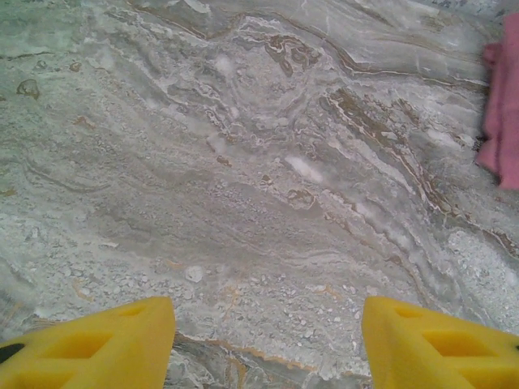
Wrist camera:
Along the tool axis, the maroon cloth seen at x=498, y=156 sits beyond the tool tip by two hundred twenty-seven millimetres.
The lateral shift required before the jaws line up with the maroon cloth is two hundred twenty-five millimetres to the right.
